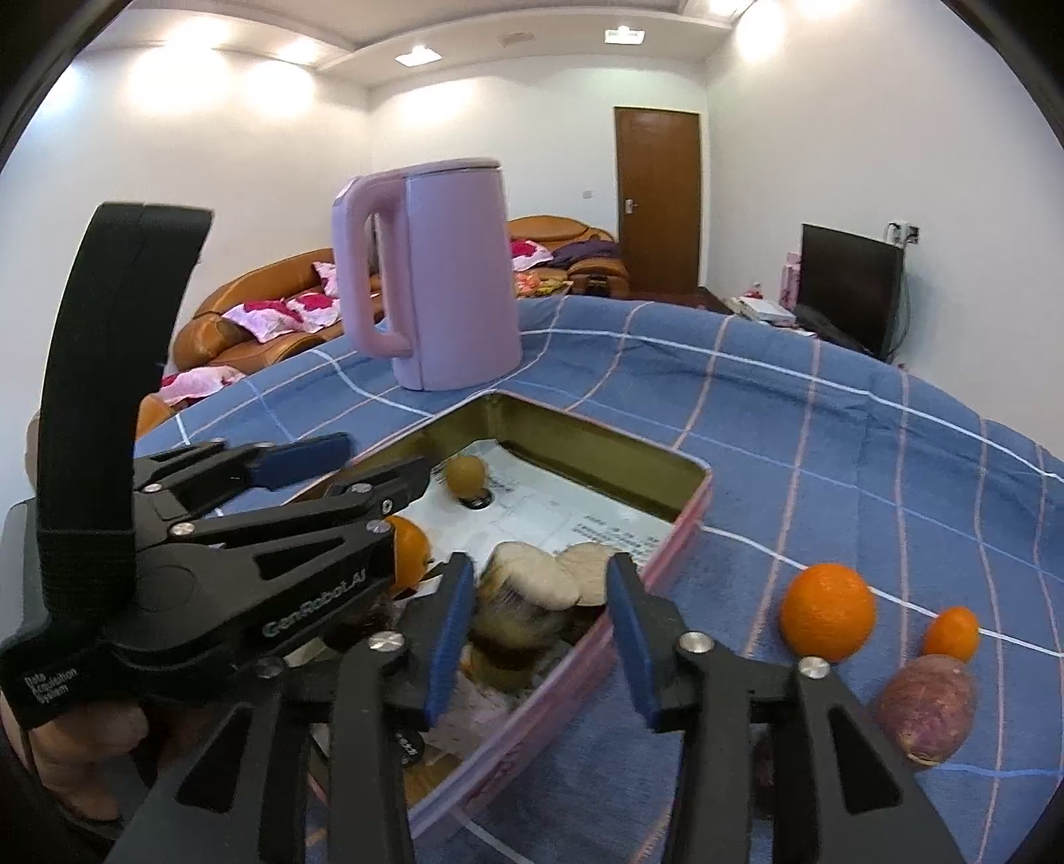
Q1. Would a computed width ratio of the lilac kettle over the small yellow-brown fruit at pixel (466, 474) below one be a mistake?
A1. yes

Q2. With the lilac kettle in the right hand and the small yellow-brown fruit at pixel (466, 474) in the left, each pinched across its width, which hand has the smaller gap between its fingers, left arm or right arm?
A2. left arm

